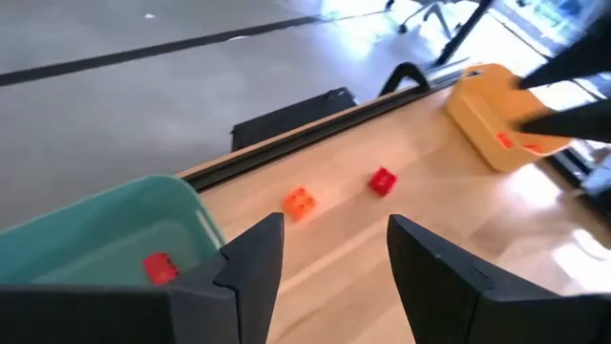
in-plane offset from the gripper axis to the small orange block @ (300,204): 2 centimetres left / 12 centimetres down
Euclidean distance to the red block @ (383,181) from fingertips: 36 centimetres
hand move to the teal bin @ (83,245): 24 centimetres left / 12 centimetres down / 17 centimetres forward
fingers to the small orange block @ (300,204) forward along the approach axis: 27 centimetres
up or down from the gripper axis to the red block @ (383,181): down
